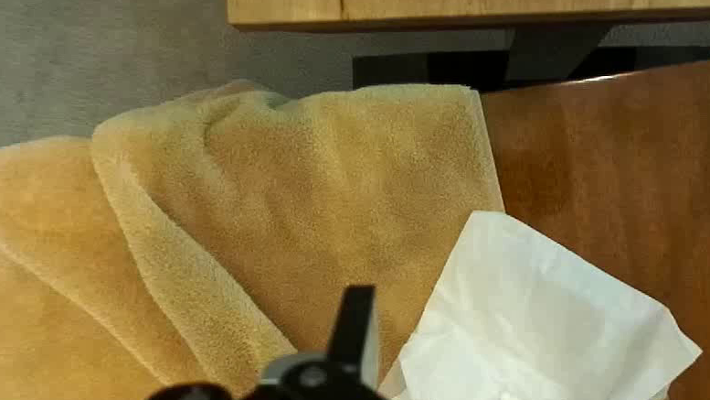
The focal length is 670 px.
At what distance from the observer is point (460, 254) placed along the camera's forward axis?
512 millimetres

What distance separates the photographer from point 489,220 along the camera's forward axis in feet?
1.650

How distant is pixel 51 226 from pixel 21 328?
0.092 metres

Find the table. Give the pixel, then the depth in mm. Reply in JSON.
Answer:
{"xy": [621, 151], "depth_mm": 490}

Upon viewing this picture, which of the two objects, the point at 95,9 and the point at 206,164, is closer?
the point at 206,164

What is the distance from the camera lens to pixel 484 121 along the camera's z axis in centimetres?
50.9

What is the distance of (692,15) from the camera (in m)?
0.573

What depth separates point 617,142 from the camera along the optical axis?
0.490m

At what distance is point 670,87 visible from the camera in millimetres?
482

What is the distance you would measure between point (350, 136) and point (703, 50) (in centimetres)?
87.9

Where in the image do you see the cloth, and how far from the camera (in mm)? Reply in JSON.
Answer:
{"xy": [544, 302], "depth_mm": 494}

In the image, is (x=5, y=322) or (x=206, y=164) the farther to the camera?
(x=5, y=322)

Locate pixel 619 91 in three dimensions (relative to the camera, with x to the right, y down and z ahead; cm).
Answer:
(20.0, -8.2, 48.9)

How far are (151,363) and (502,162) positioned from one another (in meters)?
0.321

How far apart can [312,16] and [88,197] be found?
9.73 inches

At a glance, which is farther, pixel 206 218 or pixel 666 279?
pixel 206 218

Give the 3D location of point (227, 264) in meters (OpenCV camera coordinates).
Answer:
(-0.101, 0.053, 0.554)

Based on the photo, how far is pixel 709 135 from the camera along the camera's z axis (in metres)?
0.477

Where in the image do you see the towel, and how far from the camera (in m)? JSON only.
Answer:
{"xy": [357, 189], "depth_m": 0.527}

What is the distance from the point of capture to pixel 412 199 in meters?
0.519
